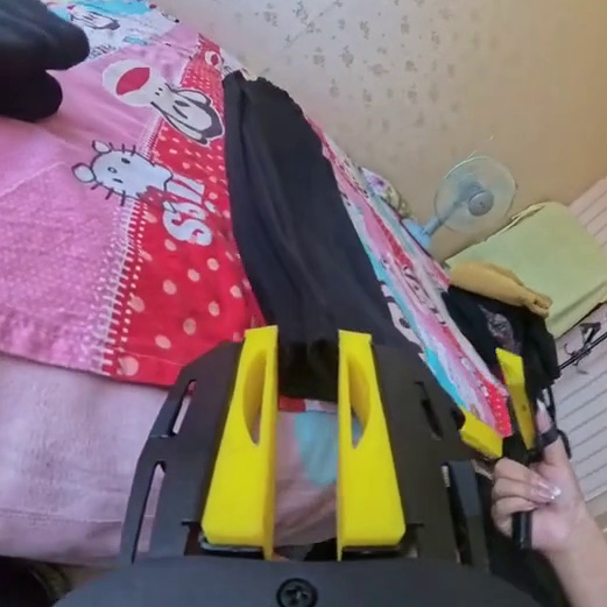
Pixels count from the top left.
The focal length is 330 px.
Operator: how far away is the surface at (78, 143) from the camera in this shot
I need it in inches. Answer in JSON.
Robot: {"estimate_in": 6.3}
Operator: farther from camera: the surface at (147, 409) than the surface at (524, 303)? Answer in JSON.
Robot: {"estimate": false}
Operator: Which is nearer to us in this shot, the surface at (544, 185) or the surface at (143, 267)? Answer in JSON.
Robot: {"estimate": "surface at (143, 267)"}
